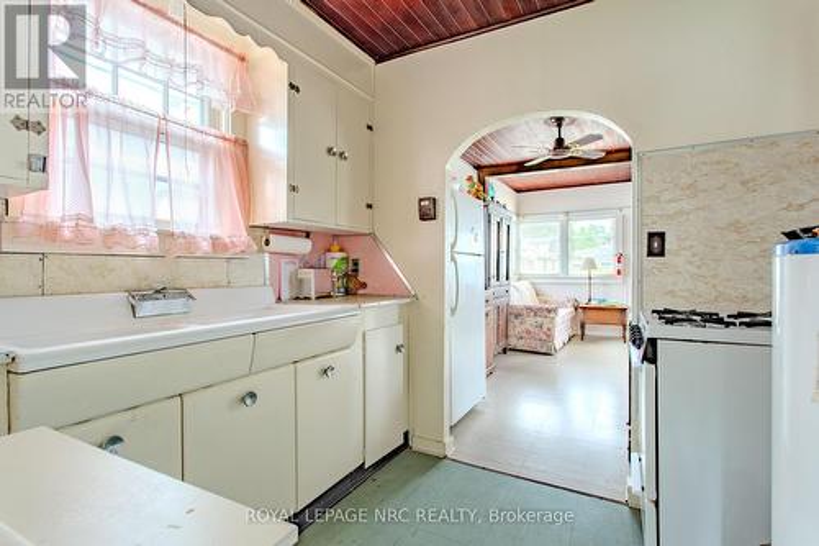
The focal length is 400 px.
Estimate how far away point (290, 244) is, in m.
2.34
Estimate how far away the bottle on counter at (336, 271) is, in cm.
277.9
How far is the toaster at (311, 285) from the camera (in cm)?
254.1
